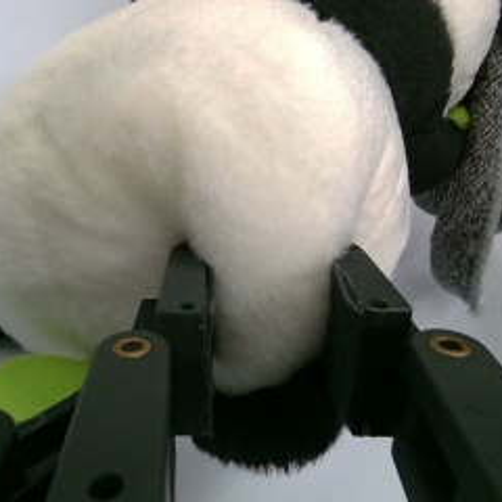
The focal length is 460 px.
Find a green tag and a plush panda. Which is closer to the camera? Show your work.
Green tag: pixel (30, 381), depth ≈ 13.2 cm
Plush panda: pixel (229, 126), depth ≈ 8.7 cm
Compare the depths: 8.7 < 13.2
Closer: plush panda
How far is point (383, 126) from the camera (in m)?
0.10
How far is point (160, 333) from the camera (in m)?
0.08
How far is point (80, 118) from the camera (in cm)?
9.7
